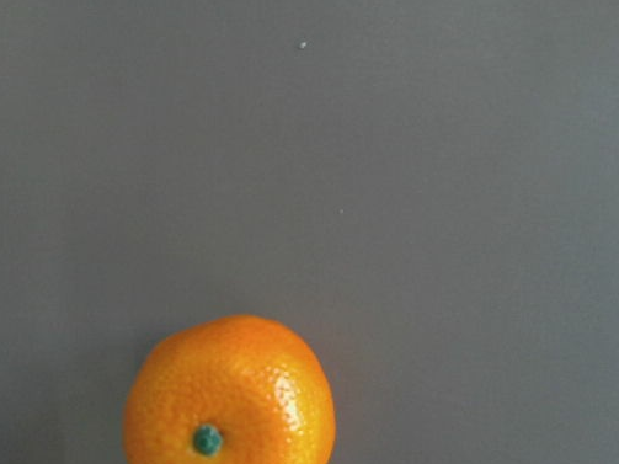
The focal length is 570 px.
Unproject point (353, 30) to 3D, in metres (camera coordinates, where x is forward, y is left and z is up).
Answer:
(0.239, -0.018, 0.084)

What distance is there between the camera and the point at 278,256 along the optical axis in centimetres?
23.3

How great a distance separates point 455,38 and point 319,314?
4.95 inches

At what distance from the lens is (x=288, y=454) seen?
6.95 inches

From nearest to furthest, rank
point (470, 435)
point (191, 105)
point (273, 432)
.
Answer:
point (273, 432) < point (470, 435) < point (191, 105)

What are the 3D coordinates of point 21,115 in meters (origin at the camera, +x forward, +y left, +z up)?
(0.249, 0.126, 0.051)

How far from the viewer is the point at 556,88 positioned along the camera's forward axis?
0.229 metres

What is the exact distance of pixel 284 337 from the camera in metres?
0.197

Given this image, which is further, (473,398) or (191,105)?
(191,105)

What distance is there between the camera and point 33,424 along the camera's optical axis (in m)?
0.235

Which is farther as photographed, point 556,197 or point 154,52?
point 154,52

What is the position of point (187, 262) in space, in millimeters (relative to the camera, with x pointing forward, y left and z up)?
(236, 51, -13)

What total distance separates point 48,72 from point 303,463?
19.5cm

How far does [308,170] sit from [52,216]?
112 millimetres

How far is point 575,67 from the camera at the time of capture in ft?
0.753

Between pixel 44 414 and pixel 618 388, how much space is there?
0.230 metres

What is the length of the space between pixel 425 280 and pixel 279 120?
0.089m

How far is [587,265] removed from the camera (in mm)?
222

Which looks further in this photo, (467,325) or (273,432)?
(467,325)

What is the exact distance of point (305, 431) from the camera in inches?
7.10

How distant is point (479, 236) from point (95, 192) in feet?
0.527

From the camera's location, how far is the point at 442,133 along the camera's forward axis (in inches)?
9.12

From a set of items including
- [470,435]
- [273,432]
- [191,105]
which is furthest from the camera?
[191,105]
